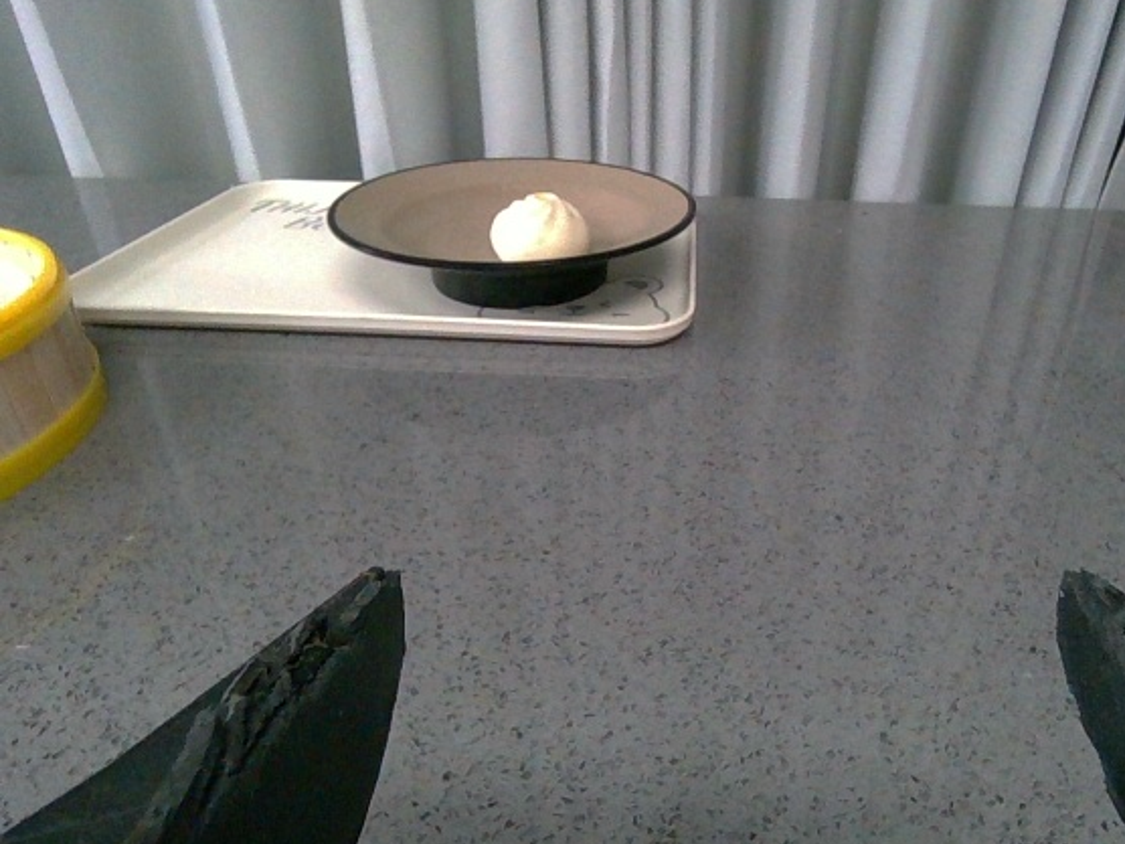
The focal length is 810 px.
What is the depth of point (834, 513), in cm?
32.4
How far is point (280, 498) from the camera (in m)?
0.323
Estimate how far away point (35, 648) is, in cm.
25.3
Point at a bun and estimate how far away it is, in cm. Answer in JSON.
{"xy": [537, 227], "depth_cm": 46.7}
